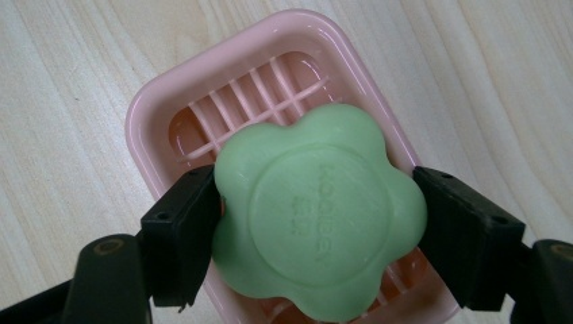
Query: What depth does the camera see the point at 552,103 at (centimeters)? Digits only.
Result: 13.3
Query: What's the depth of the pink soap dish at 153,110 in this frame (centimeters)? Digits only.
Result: 10.0
